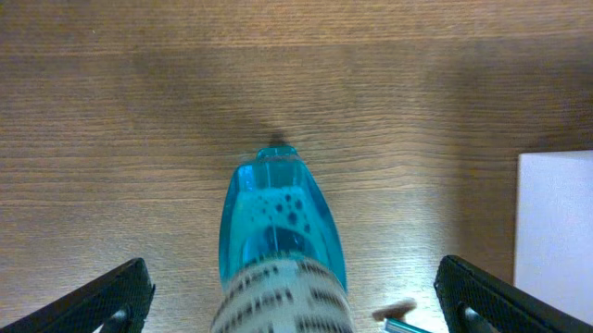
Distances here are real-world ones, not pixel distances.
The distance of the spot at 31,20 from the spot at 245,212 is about 23.4 cm.
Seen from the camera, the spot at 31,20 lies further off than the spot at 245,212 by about 11.8 cm.
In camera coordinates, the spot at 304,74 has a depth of 21.6 cm.
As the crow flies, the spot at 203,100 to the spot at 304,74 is 7.5 cm.
